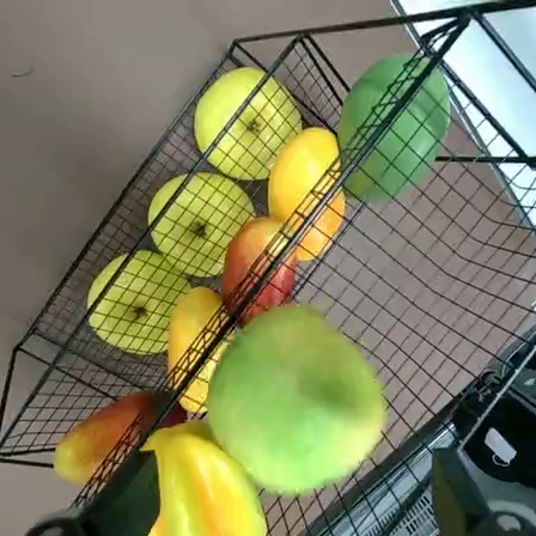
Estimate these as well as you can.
Distance and direction, both horizontal and vertical, from the gripper's aim to the green apple at (247,150)?

2.7 in to the left, 6.1 in up.

How far does the camera sit from the green apple at (247,150)?

17.8 in.

